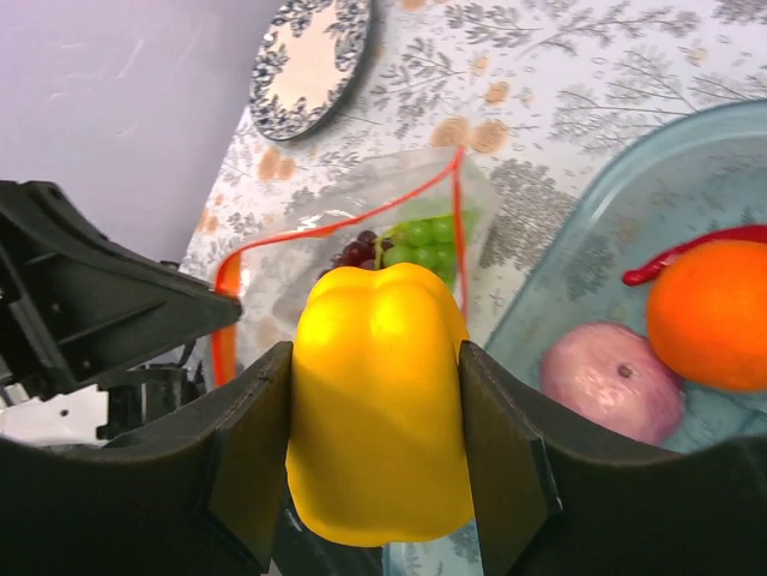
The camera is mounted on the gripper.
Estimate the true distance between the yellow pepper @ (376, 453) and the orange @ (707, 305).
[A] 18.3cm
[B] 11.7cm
A
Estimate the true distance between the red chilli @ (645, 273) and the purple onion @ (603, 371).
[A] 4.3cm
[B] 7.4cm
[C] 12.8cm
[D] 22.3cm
B
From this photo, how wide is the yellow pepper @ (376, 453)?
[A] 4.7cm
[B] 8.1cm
A
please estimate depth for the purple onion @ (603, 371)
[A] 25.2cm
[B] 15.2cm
A
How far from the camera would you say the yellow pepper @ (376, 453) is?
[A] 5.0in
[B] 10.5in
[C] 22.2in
A
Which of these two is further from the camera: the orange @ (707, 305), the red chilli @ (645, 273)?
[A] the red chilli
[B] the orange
A
